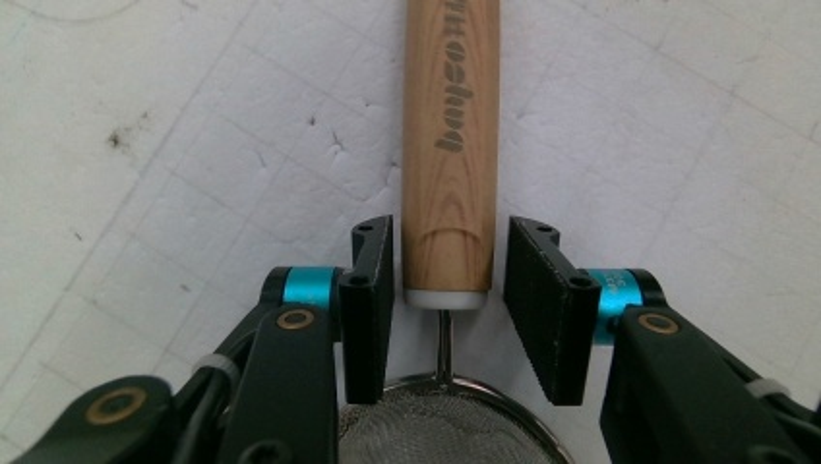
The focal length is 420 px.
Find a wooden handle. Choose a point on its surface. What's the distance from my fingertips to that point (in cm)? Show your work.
Where the fingertips would meet: at (446, 259), depth ~ 11.4 cm
Wooden handle: at (452, 43), depth ~ 8.6 cm
Ahead = object depth - fingertip depth = 8.6 - 11.4 = -2.8 cm
Right of the fingertips ~ -0.1 cm
Down from the fingertips ~ -4.6 cm
Total distance = sqrt(ahead**2 + right**2 + down**2) = sqrt((-2.8)**2 + (-0.1)**2 + (-4.6)**2) = 5.4 cm
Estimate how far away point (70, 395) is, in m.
0.11
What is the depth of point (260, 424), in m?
0.05
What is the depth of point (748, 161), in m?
0.12
